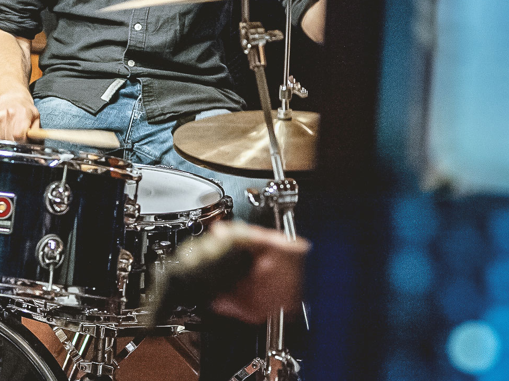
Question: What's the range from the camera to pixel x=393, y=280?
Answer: 0.762 metres.

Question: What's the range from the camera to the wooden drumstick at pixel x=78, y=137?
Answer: 1.422 metres.

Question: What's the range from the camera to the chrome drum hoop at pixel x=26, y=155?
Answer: 1.076 metres.

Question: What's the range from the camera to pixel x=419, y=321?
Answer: 0.755 metres.

